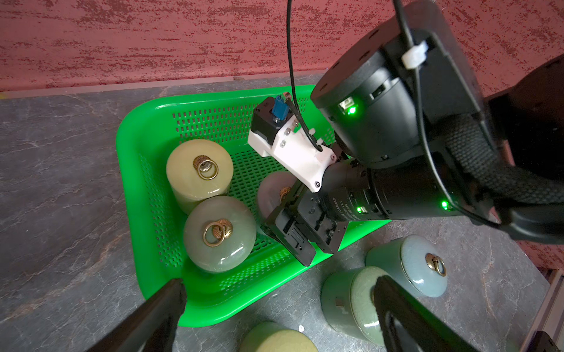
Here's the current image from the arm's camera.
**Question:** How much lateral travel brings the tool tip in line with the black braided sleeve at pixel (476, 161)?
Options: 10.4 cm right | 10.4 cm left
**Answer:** 10.4 cm right

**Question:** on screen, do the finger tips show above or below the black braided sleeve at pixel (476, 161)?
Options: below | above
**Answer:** below

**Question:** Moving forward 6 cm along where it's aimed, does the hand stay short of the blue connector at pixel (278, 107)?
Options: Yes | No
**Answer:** Yes

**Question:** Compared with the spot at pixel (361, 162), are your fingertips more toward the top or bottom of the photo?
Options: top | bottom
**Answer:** bottom

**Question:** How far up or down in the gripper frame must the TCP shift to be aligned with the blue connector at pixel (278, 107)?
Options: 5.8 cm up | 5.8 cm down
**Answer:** 5.8 cm up

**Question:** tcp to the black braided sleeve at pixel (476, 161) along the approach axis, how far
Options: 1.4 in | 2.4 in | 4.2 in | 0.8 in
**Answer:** 1.4 in

